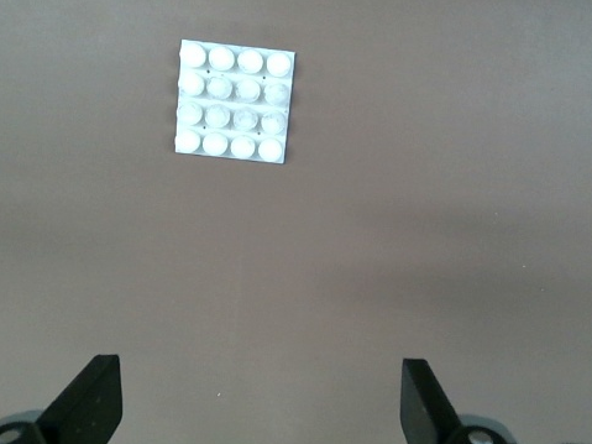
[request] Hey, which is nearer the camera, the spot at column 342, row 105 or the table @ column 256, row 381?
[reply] The spot at column 342, row 105, it seems.
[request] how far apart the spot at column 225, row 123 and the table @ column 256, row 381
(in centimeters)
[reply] Best guess: 34.0 cm.
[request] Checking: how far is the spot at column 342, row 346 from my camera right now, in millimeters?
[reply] 631 mm or so.
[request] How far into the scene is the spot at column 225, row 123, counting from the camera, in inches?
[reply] The camera is 21.6 in from the spot at column 225, row 123.
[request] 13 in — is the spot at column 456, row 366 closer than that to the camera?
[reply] nope
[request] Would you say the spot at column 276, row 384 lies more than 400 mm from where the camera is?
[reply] yep
